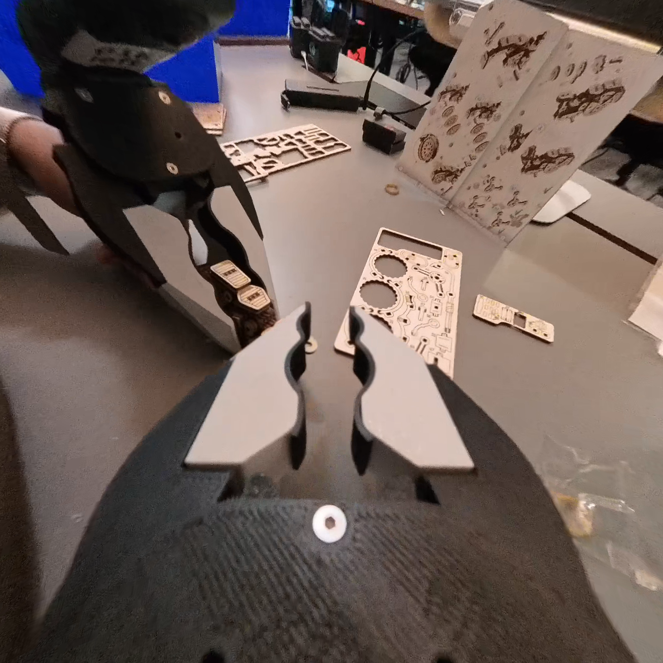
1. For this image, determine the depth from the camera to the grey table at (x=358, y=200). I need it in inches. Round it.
about 13 in
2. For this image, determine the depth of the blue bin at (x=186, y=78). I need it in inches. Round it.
about 16 in
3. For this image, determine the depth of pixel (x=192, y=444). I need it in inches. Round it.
about 3 in
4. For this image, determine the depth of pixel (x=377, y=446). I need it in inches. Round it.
about 3 in
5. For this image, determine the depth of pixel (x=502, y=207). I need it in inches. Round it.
about 12 in
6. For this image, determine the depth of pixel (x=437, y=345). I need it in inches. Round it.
about 9 in
